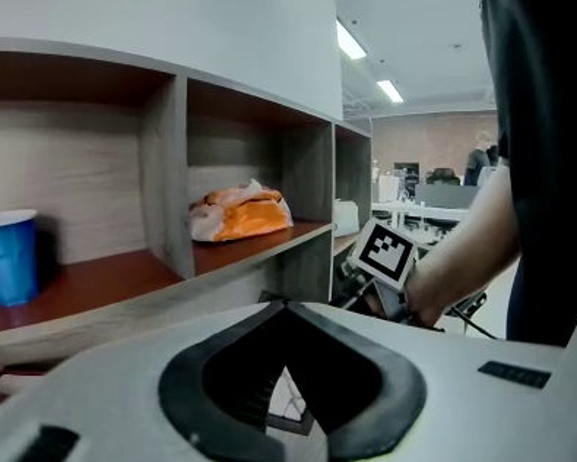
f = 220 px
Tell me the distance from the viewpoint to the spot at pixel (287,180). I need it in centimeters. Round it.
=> 50 centimetres
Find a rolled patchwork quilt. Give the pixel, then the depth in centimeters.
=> Not in view
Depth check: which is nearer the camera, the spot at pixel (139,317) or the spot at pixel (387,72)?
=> The spot at pixel (139,317)
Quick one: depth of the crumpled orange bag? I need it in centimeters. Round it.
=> 35 centimetres
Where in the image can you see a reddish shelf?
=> (107,284)
